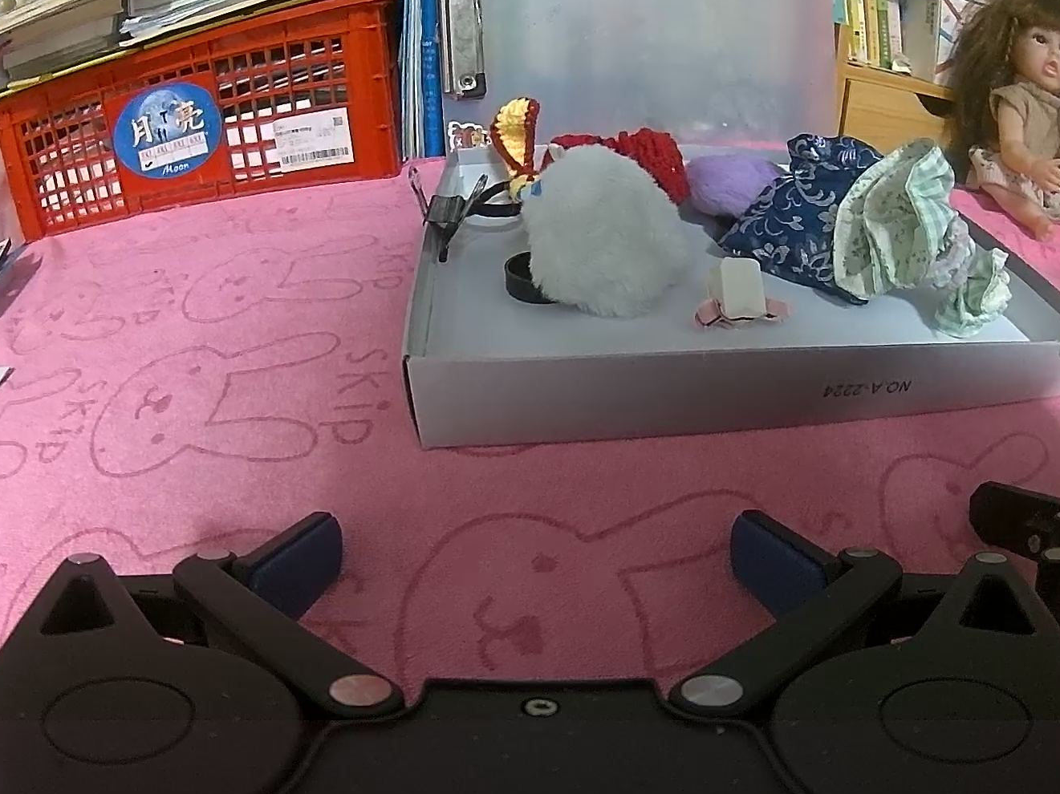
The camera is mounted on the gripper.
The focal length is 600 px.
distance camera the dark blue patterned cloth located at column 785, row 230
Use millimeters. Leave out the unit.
272
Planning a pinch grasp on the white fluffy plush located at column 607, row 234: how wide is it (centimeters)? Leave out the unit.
6.9
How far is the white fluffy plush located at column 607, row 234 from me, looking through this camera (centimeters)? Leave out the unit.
23.1
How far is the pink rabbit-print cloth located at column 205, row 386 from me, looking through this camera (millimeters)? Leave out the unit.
218
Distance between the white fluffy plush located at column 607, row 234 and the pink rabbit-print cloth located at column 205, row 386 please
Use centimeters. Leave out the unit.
17.4
